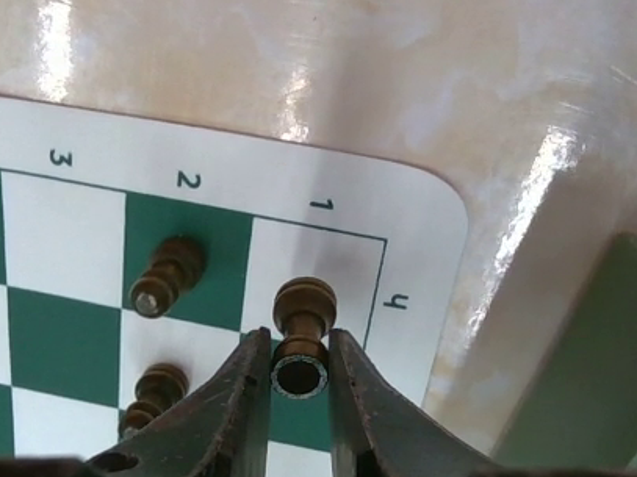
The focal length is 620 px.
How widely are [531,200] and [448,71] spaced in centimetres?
4.1

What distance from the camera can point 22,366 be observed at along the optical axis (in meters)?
0.196

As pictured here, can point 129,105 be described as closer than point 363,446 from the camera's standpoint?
No

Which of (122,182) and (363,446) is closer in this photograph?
(363,446)

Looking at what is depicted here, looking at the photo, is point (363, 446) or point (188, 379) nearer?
point (363, 446)

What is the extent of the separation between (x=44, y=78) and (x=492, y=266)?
13.2 centimetres

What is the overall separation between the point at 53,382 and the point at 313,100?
4.88 inches

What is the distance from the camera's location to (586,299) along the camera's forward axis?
16.7cm

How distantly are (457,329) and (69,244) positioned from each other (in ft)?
0.381

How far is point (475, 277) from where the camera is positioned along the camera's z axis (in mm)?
171

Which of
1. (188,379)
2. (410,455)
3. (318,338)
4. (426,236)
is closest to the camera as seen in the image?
(410,455)

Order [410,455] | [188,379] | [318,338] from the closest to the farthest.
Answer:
1. [410,455]
2. [318,338]
3. [188,379]

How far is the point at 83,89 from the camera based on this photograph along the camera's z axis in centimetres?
16.4

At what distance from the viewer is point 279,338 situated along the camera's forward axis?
0.593 ft

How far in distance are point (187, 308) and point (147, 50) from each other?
0.241 feet

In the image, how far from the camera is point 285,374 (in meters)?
0.134

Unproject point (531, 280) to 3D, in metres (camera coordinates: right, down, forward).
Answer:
(0.059, 0.012, 0.170)

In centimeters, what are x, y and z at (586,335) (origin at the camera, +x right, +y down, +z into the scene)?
(6.9, 2.5, 15.8)

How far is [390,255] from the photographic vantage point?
6.71 inches

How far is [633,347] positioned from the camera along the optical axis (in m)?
0.133

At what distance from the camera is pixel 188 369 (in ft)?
0.622

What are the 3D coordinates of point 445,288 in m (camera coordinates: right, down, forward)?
(0.035, 0.014, 0.172)
